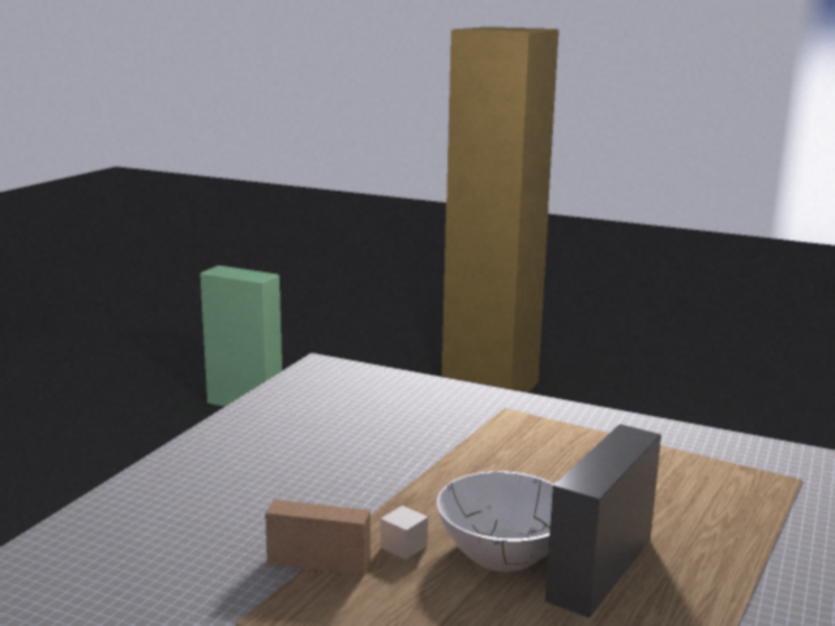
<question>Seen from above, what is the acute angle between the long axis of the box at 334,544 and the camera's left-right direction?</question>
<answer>11 deg</answer>
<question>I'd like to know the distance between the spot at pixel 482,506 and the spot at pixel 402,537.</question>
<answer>0.114 meters</answer>
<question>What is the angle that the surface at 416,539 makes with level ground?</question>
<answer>90 deg</answer>
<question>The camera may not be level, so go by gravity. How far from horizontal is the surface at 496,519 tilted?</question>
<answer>49 deg</answer>
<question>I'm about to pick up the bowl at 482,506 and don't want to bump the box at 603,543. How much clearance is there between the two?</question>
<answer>0.005 meters</answer>
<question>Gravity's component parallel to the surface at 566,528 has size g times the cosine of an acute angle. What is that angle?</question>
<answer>0 deg</answer>
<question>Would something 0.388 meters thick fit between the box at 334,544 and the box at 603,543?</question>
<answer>Nope</answer>
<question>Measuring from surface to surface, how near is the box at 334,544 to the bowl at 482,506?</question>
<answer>0.073 meters</answer>
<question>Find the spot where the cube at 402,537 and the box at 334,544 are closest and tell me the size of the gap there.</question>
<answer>0.026 meters</answer>
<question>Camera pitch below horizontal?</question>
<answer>18 deg</answer>
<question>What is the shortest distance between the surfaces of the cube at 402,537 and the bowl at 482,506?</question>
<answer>0.016 meters</answer>
